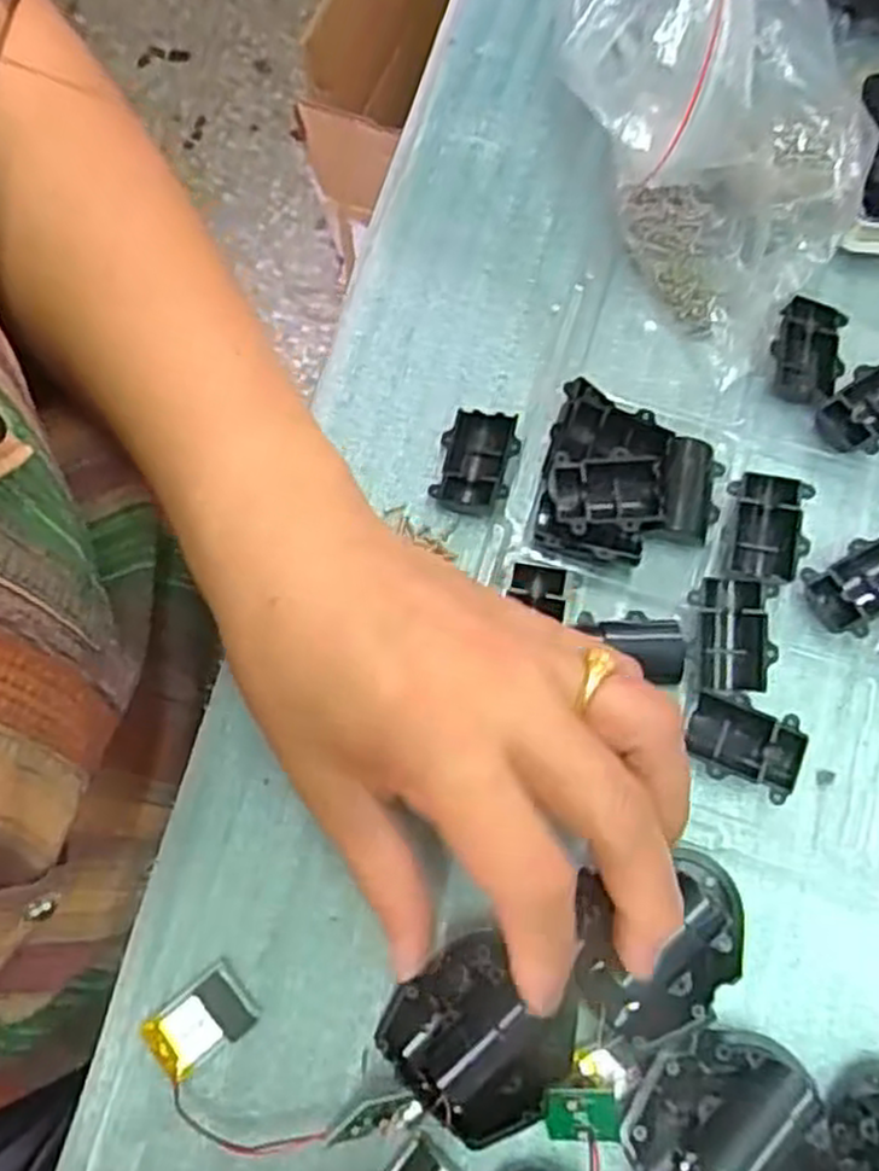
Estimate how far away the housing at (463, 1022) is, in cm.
27.7
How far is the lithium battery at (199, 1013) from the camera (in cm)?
28.7
